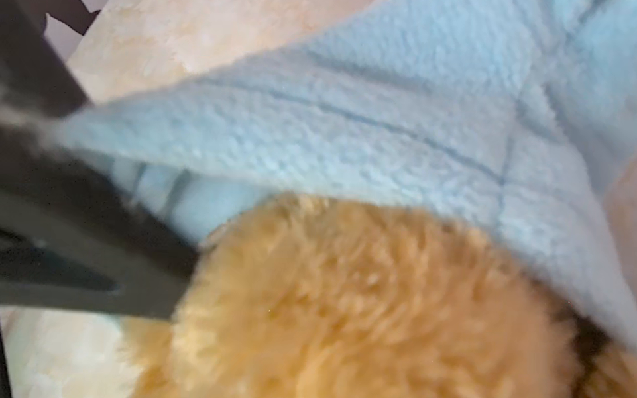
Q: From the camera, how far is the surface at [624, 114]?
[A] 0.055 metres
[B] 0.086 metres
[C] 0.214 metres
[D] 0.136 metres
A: B
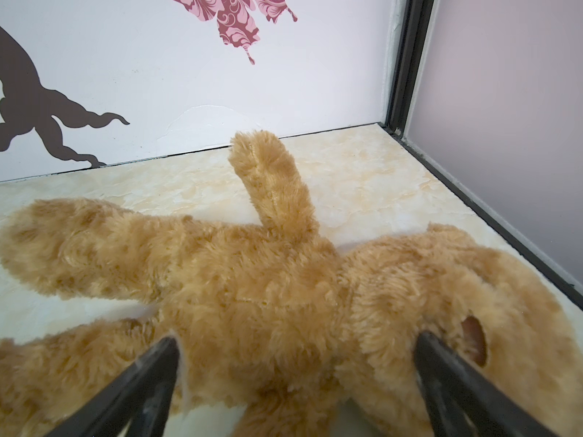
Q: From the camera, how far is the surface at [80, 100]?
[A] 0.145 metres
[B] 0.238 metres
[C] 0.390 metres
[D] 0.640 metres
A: C
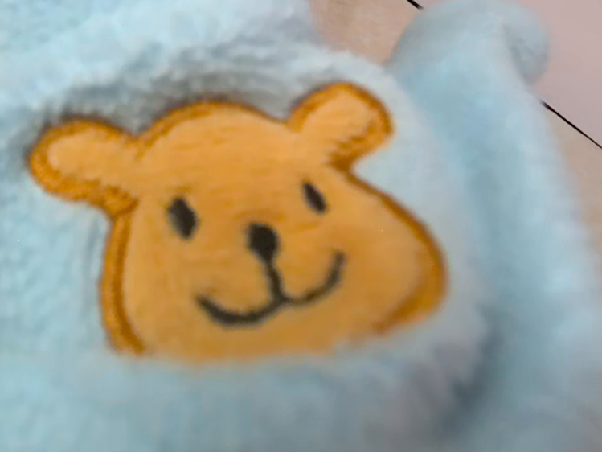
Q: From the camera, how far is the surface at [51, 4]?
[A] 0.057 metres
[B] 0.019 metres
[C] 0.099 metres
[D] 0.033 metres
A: A
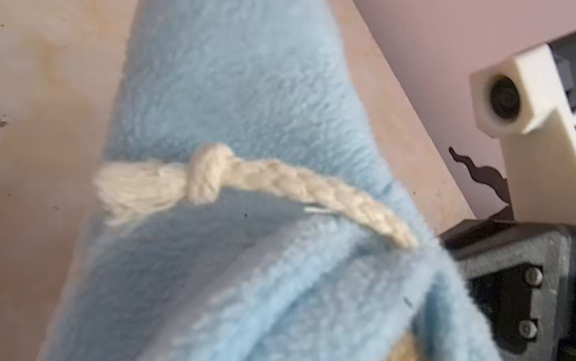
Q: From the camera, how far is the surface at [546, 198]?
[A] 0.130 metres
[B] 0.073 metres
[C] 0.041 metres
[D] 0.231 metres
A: D
